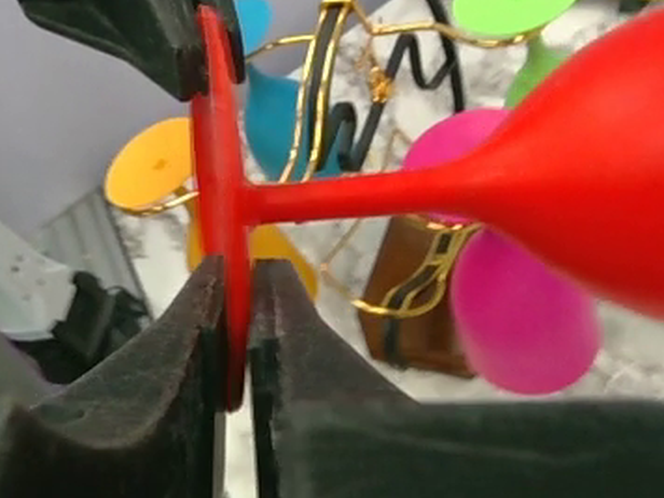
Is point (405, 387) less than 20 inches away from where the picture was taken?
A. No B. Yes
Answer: A
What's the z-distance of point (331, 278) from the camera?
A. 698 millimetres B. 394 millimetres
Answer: A
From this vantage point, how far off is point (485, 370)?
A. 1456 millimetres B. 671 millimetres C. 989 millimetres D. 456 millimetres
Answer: D
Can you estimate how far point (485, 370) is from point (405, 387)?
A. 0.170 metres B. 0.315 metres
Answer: A
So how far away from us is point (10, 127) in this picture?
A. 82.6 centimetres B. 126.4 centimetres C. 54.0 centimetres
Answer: A
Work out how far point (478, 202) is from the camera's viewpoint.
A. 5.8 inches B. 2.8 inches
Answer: A
